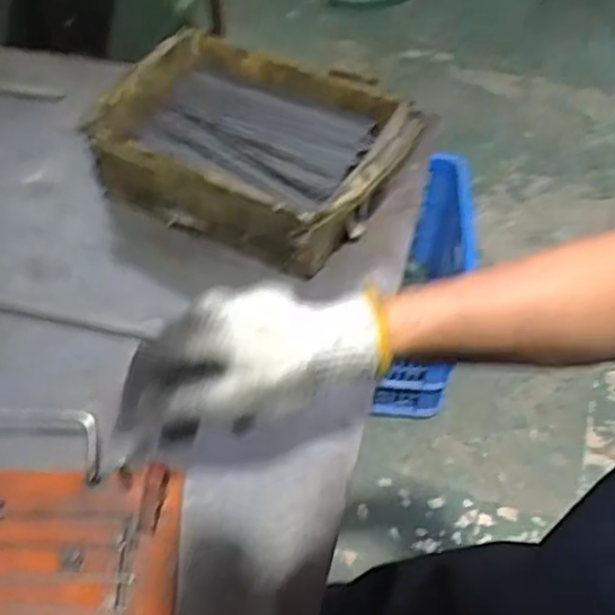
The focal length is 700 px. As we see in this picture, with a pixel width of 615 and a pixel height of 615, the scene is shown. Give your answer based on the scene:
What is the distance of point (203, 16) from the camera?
210.0 centimetres

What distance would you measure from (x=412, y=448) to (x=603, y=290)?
900mm

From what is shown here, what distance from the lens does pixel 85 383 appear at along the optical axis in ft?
1.723

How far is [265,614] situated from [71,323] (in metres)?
0.276

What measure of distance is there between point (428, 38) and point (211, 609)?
2.036 m

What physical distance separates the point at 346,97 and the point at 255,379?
358mm

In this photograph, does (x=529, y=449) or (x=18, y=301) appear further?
(x=529, y=449)

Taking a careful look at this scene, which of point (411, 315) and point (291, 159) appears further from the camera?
point (291, 159)

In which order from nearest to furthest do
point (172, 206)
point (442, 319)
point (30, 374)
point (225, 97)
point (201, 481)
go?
point (442, 319)
point (201, 481)
point (30, 374)
point (172, 206)
point (225, 97)

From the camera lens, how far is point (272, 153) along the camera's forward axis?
0.630 m

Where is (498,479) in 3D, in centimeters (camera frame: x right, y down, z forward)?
(34.0, 30.8, 125.4)

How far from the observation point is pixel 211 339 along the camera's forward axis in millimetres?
367

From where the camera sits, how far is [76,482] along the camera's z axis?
0.456 meters

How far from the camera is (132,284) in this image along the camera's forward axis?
571 mm

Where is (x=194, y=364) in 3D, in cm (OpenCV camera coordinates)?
(-6.0, 3.0, 36.7)

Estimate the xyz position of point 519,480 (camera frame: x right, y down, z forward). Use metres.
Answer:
(0.378, 0.309, 1.255)

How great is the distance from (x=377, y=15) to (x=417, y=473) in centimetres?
165.9

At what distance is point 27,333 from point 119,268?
0.091 metres

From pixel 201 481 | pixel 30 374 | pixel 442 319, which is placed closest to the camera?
pixel 442 319

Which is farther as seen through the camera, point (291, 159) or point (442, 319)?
point (291, 159)

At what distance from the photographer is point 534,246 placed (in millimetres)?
1609

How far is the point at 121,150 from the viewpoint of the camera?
58.1 centimetres

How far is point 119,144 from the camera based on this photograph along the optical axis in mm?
581
